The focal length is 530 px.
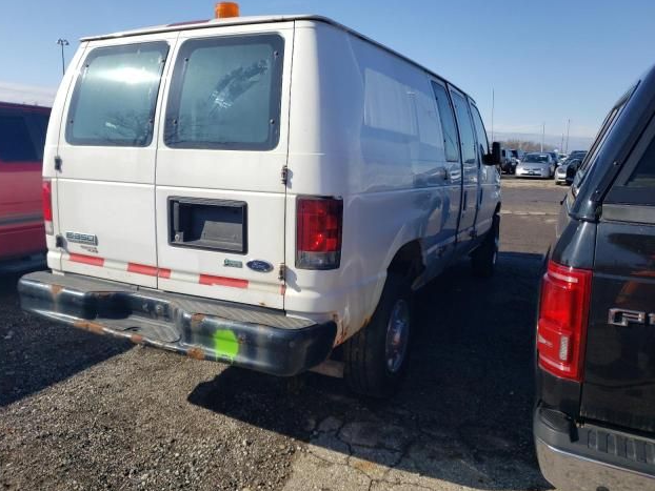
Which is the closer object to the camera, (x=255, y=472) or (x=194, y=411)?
(x=255, y=472)

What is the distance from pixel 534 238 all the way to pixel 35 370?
32.1 ft

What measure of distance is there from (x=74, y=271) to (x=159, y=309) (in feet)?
2.97

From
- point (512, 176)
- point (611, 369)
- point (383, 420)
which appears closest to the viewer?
point (611, 369)

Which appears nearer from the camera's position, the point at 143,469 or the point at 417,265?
the point at 143,469

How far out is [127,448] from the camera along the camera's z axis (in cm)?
311

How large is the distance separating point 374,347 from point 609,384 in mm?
1608

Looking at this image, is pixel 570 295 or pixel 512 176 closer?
pixel 570 295

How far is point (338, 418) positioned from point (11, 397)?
224cm

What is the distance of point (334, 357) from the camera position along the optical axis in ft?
12.2

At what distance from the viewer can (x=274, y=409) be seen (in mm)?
3599

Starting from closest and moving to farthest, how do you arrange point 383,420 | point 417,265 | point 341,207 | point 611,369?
point 611,369, point 341,207, point 383,420, point 417,265

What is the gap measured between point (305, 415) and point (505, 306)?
3.44 metres

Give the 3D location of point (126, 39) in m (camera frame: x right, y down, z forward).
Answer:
(-1.31, -1.35, 3.48)

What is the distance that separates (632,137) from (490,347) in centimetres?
306

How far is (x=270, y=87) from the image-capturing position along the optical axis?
294cm

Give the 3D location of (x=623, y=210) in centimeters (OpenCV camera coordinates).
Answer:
(112, -13, 202)

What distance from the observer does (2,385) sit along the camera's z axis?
382 cm

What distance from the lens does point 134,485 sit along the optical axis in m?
2.79

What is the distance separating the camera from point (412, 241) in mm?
3937

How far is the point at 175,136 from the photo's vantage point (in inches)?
126

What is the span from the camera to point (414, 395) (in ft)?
12.8

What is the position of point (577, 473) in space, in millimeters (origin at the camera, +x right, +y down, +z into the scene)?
(947, 865, 2026)
